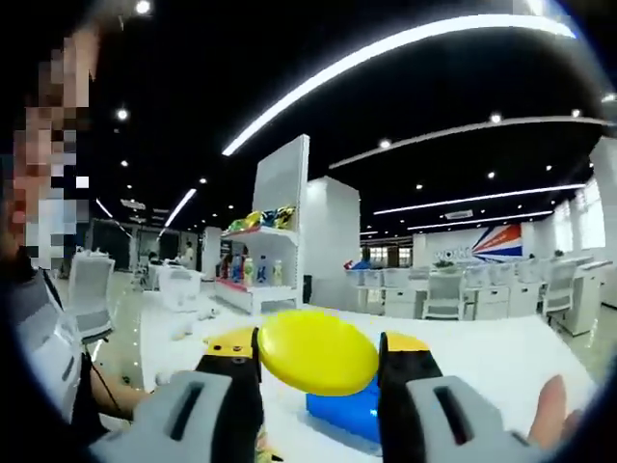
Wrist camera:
(1) Looking at this photo, what's the depth of pixel (309, 307)?
[a] 6.8 feet
[b] 13.7 feet
[c] 4.7 feet
[d] 9.6 feet
Solution: [c] 4.7 feet
(2) Looking at this photo, what's the depth of the yellow lid at (318, 351)?
Solution: 0.3 feet.
(3) Looking at this photo, what's the depth of pixel (372, 153)?
[a] 5.9 feet
[b] 3.6 feet
[c] 9.6 feet
[d] 2.2 feet
Solution: [c] 9.6 feet
(4) Looking at this photo, what's the depth of pixel (315, 298)?
[a] 5.0 feet
[b] 1.3 feet
[c] 2.6 feet
[d] 9.7 feet
Solution: [d] 9.7 feet
(5) Looking at this photo, what's the depth of pixel (466, 302)?
[a] 9.4 feet
[b] 5.9 feet
Solution: [b] 5.9 feet
(6) Looking at this photo, what's the depth of pixel (479, 324)?
[a] 1.5 feet
[b] 2.2 feet
Solution: [b] 2.2 feet
(7) Depth of pixel (398, 68) from the viewer?
[a] 8.5 feet
[b] 14.9 feet
[c] 4.9 feet
[d] 26.1 feet
Solution: [c] 4.9 feet
(8) the depth at pixel (315, 85)?
[a] 2.4 feet
[b] 4.9 feet
[c] 1.1 feet
[d] 10.1 feet
Solution: [b] 4.9 feet
